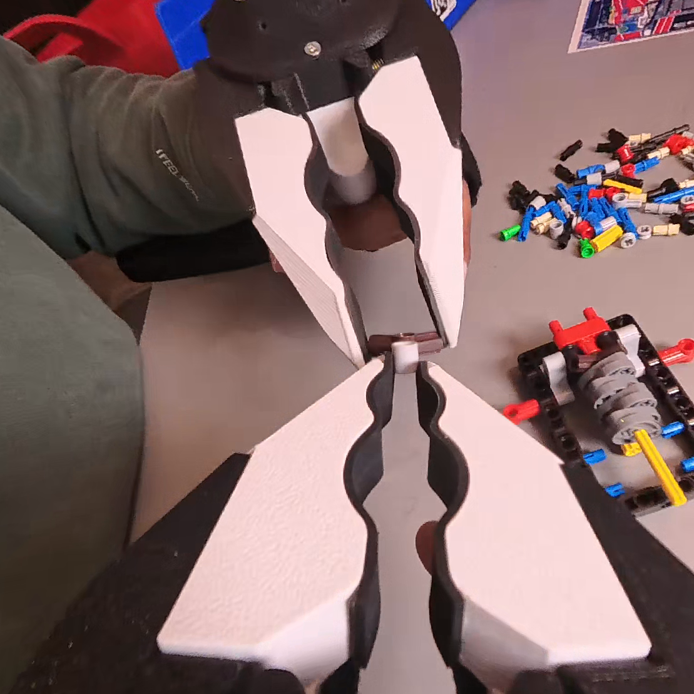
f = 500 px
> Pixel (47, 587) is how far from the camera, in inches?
~8.9 in.
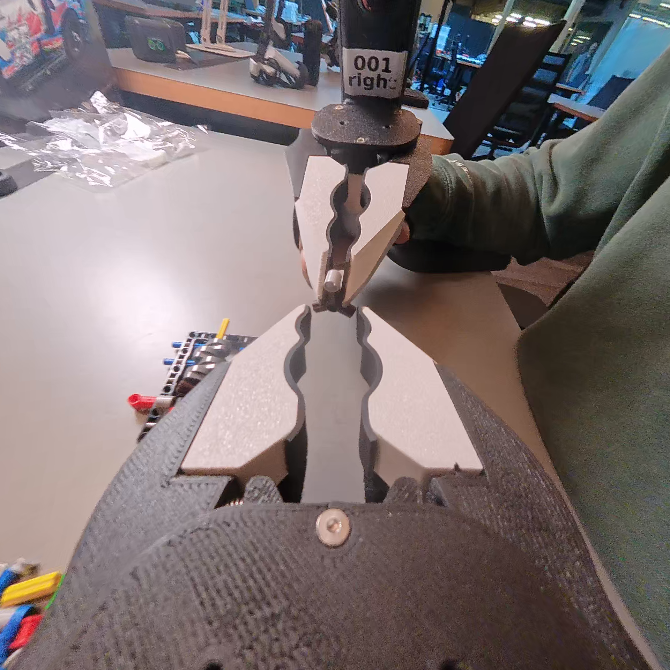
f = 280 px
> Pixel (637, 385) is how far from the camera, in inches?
~6.6 in.
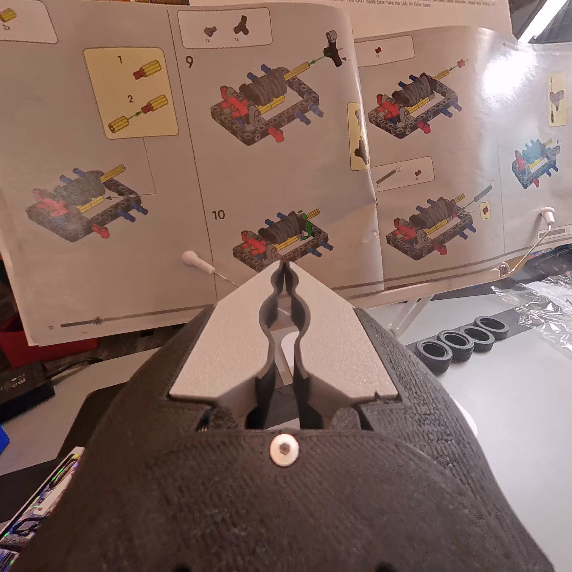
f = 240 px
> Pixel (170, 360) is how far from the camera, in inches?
~2.9 in.
